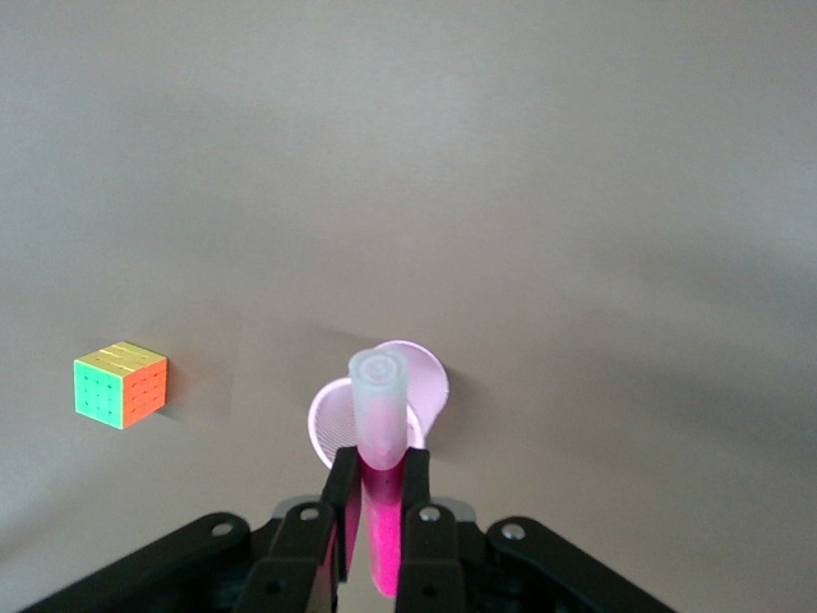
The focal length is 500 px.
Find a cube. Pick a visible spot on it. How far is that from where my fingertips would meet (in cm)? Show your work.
Where the fingertips would meet: pixel (380, 499), depth ≈ 16.4 cm
Cube: pixel (121, 385), depth ≈ 47.3 cm
Forward = object depth - fingertip depth = 47.3 - 16.4 = 30.9 cm
Right of the fingertips ≈ -26.9 cm
Down from the fingertips ≈ 0.8 cm
Distance = sqrt(forward^2 + right^2 + down^2) = sqrt(30.9^2 + (-26.9)^2 + 0.8^2) = 41.0 cm
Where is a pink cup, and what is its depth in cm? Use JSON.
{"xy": [429, 372], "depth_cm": 41.9}
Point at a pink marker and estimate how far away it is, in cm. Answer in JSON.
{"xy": [379, 436], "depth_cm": 14.3}
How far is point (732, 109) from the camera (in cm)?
32.8
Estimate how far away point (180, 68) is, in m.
0.434
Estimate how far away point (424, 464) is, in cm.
15.0
